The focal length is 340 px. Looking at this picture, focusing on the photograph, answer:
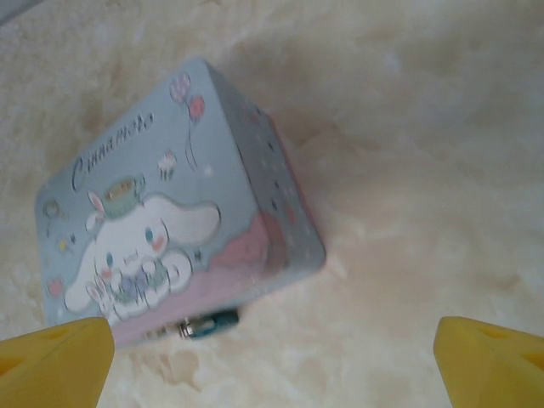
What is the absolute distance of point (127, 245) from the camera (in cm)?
18.6

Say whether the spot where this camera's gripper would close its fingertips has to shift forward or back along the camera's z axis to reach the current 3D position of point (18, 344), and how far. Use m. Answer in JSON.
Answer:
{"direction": "back", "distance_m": 0.019}

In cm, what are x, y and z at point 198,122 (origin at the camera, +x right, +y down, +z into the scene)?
(-3.8, -4.4, 17.3)

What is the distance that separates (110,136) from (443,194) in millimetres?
201

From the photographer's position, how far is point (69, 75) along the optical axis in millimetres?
401

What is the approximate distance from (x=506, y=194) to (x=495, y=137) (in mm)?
30

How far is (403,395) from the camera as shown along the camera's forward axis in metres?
0.17

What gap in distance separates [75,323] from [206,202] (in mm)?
86

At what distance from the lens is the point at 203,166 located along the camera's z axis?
6.55 inches

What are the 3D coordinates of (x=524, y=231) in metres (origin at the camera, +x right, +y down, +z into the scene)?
(0.122, 0.012, 0.160)

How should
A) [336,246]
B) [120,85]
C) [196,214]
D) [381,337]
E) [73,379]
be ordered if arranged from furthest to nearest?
[120,85] > [336,246] > [381,337] > [196,214] > [73,379]

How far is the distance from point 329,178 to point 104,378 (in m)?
0.16

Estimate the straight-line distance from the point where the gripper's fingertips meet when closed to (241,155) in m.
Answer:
0.09

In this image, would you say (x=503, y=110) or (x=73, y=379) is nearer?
(x=73, y=379)

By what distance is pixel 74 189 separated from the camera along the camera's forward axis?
0.22 meters

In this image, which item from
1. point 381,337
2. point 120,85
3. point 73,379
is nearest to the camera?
point 73,379

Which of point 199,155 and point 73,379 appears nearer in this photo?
point 73,379

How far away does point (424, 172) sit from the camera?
0.19 meters

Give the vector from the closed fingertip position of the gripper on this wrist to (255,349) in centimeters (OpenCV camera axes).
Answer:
(-1.2, 5.9, 12.8)

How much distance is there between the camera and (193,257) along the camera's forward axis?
0.528 ft

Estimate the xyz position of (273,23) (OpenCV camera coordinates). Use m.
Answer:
(0.001, -0.143, 0.257)

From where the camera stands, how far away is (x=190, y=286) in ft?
0.52

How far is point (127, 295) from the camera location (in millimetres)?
181

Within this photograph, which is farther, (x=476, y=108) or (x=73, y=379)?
(x=476, y=108)

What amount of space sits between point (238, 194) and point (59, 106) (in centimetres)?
36.4

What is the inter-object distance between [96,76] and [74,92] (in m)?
0.04

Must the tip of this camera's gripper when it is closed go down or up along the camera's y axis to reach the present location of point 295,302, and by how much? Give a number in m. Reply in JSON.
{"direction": "down", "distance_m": 0.025}
